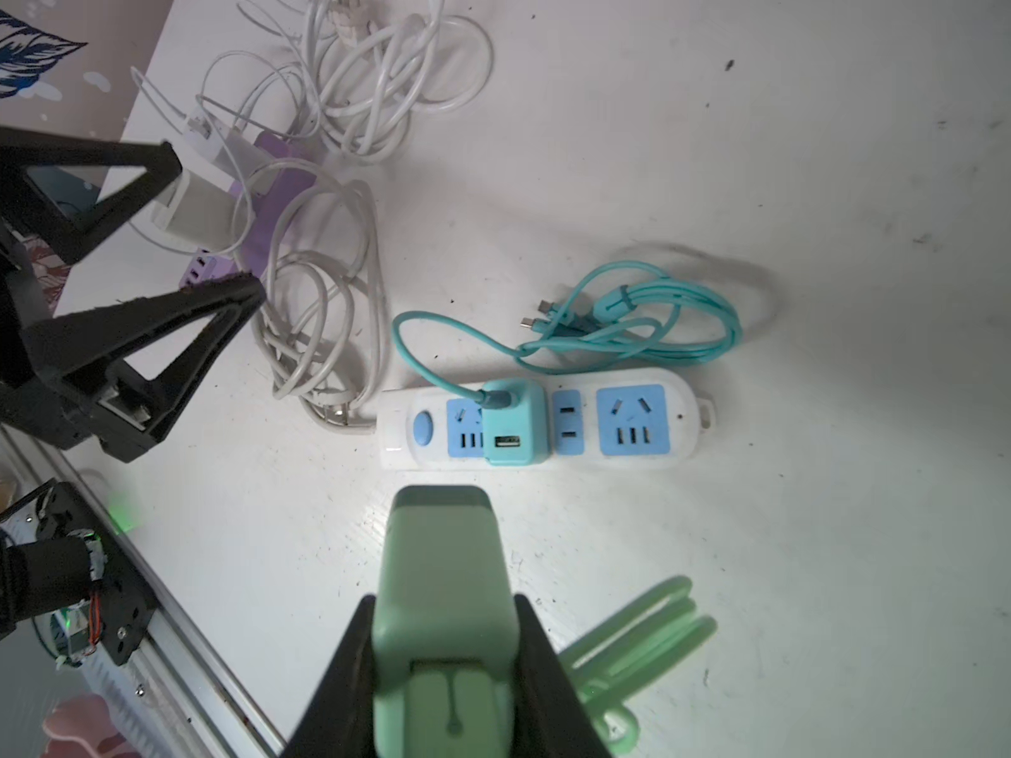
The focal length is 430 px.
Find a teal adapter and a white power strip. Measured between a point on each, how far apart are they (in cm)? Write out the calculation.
Teal adapter: at (516, 424), depth ≈ 20.5 cm
White power strip: at (625, 419), depth ≈ 22.6 cm
Difference in the image plane ≈ 6.2 cm
Depth difference = 22.6 − 20.5 = 2.1 cm
Straight-line distance = √(difference in the image plane² + depth difference²) = √(6.2² + 2.1²) = 6.5 cm
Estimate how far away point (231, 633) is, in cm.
35.7
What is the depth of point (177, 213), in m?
0.309
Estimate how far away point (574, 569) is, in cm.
25.5
